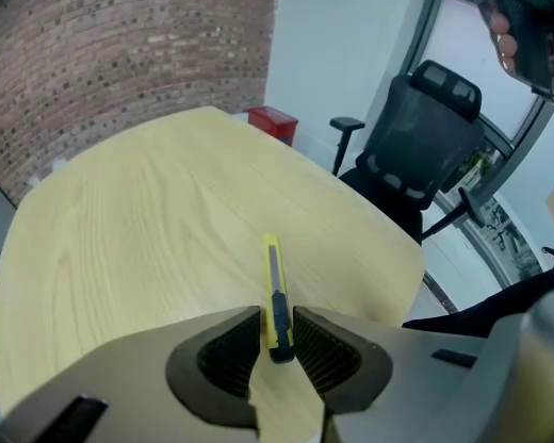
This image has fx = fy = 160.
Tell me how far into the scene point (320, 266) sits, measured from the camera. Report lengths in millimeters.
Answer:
Point (320, 266) sits about 135 millimeters away.
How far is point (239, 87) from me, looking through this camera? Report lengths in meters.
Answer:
It's about 1.234 meters away.
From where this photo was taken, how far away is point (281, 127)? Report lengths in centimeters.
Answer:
92.0 centimeters.
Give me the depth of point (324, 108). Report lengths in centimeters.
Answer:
Somewhere near 107.2 centimeters.
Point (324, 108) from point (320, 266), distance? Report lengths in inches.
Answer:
Roughly 53.1 inches.
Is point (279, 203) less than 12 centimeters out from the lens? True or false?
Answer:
false
